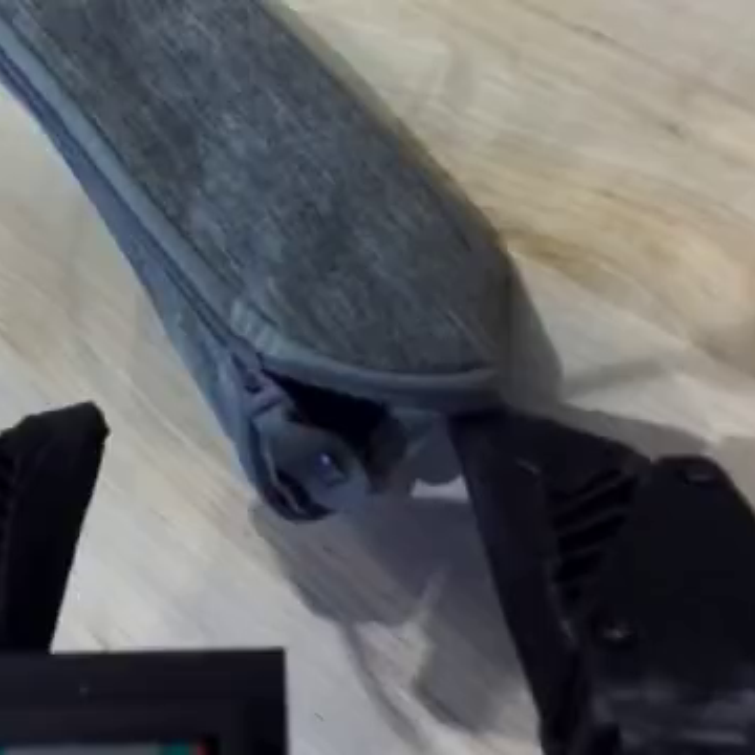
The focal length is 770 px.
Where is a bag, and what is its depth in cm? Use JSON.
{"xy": [321, 269], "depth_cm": 18.7}
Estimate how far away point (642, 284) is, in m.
0.211
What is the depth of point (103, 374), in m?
0.308
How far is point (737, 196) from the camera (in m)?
0.200
